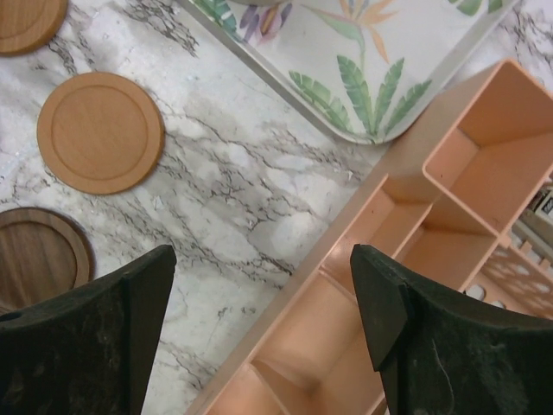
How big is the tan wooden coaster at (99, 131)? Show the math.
True size ≈ 9.1 cm
Edges: (37, 133), (164, 133)
Apparent size = 164 - 37 = 127 px
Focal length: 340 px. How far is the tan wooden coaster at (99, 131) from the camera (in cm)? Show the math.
Distance = focal length · true size / apparent size = 340 · 9.1 / 127 = 24.4 cm
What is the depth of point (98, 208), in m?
0.257
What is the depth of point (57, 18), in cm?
24.3
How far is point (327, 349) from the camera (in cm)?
25.1
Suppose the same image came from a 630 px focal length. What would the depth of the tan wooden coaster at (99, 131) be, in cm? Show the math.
Distance = focal length · true size / apparent size = 630 · 9.1 / 127 = 45.1 cm
